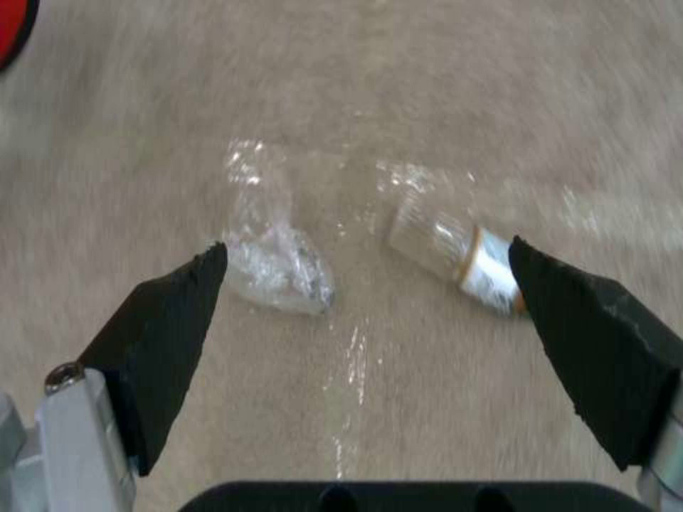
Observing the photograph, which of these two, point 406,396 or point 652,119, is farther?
point 652,119

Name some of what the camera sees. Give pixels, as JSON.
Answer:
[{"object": "crumpled clear plastic scrap", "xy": [277, 265]}, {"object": "small clear bottle", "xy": [456, 259]}]

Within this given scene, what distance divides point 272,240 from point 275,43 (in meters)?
0.221

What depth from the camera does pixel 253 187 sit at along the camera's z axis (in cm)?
42.7

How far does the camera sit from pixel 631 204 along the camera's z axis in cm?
42.6

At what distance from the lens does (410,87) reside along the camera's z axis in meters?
0.466

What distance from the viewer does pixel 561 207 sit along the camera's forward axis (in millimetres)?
424

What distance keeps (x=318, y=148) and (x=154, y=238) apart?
213 millimetres

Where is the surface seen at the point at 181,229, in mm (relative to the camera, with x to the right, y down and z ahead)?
(-190, -25, 412)

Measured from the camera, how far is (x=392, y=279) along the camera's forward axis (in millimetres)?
399

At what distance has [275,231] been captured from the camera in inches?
16.27

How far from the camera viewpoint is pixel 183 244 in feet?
1.337

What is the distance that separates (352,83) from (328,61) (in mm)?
43

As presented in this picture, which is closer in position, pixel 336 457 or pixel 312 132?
pixel 336 457

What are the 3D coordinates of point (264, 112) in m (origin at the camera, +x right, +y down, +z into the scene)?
(-0.101, -0.143, 0.454)

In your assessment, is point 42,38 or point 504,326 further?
point 42,38

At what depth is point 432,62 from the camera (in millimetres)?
477

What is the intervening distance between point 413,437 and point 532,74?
15.60 inches
